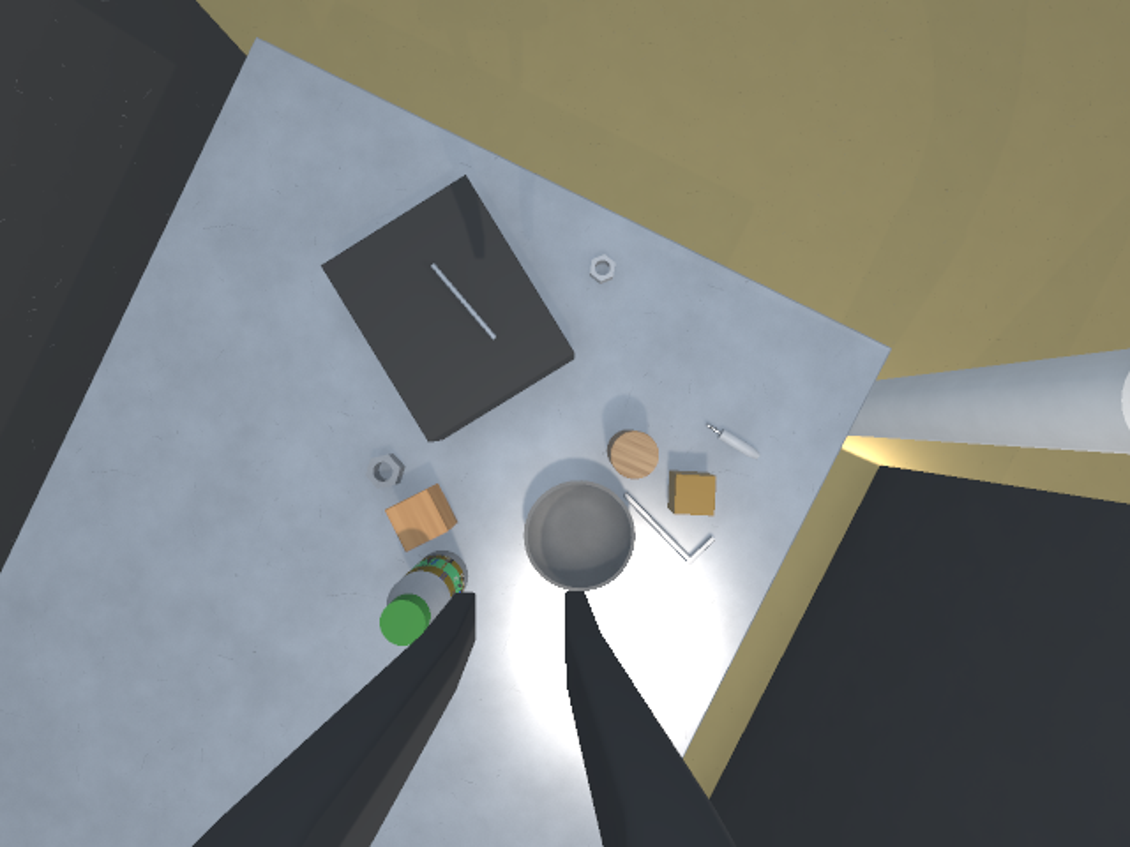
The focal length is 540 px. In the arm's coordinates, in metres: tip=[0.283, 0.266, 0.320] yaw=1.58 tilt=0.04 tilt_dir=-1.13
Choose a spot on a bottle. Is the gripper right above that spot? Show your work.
Bottle: pixel (422, 597)
Where the gripper would land: (558, 485)
Gap right in the picture ≈ -0.091 m
Gap up in the picture ≈ -0.068 m
Picture right, in the arm's axes = (cos(yaw), sin(yaw)) = (cos(1.58), sin(1.58)) = (-0.009, 1.000)
Picture up, in the arm's axes = (-sin(yaw), cos(yaw)) = (-1.000, -0.009)
Move = gap right × picture right + gap up × picture up = -0.091 × (-0.009, 1.000) + (-0.068) × (-1.000, -0.009) = (0.069, -0.090) m
Target = tip + move = (0.283, 0.266) + (0.069, -0.090) = (0.352, 0.176) m
Distance to move = √(0.069² + (-0.090)²) = 0.113 m
Lined up (within 0.02 m)? 0.113 ≥ 0.02, so no
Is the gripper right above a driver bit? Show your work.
Driver bit: pixel (463, 300)
Where the gripper would land: (558, 485)
Gap right in the picture ≈ -0.069 m
Gap up in the picture ≈ 0.142 m
Picture right, in the arm's axes = (cos(yaw), sin(yaw)) = (cos(1.58), sin(1.58)) = (-0.009, 1.000)
Picture up, in the arm's axes = (-sin(yaw), cos(yaw)) = (-1.000, -0.009)
Move = gap right × picture right + gap up × picture up = -0.069 × (-0.009, 1.000) + 0.142 × (-1.000, -0.009) = (-0.141, -0.070) m
Target = tip + move = (0.283, 0.266) + (-0.141, -0.070) = (0.142, 0.196) m
Distance to move = √((-0.141)² + (-0.070)²) = 0.157 m
Lined up (within 0.02 m)? 0.157 ≥ 0.02, so no
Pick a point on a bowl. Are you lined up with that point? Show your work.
Bowl: pixel (580, 535)
Where the gripper would land: (558, 485)
Gap right in the picture ≈ 0.017 m
Gap up in the picture ≈ -0.045 m
Picture right, in the arm's axes = (cos(yaw), sin(yaw)) = (cos(1.58), sin(1.58)) = (-0.009, 1.000)
Picture up, in the arm's axes = (-sin(yaw), cos(yaw)) = (-1.000, -0.009)
Move = gap right × picture right + gap up × picture up = 0.017 × (-0.009, 1.000) + (-0.045) × (-1.000, -0.009) = (0.045, 0.017) m
Target = tip + move = (0.283, 0.266) + (0.045, 0.017) = (0.328, 0.283) m
Distance to move = √(0.045² + 0.017²) = 0.048 m
Lined up (within 0.02 m)? 0.048 ≥ 0.02, so no
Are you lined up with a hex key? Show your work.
Hex key: pixel (666, 535)
Where the gripper would land: (558, 485)
Gap right in the picture ≈ 0.088 m
Gap up in the picture ≈ -0.046 m
Picture right, in the arm's axes = (cos(yaw), sin(yaw)) = (cos(1.58), sin(1.58)) = (-0.009, 1.000)
Picture up, in the arm's axes = (-sin(yaw), cos(yaw)) = (-1.000, -0.009)
Move = gap right × picture right + gap up × picture up = 0.088 × (-0.009, 1.000) + (-0.046) × (-1.000, -0.009) = (0.045, 0.088) m
Target = tip + move = (0.283, 0.266) + (0.045, 0.088) = (0.328, 0.354) m
Distance to move = √(0.045² + 0.088²) = 0.099 m
Lined up (within 0.02 m)? 0.099 ≥ 0.02, so no
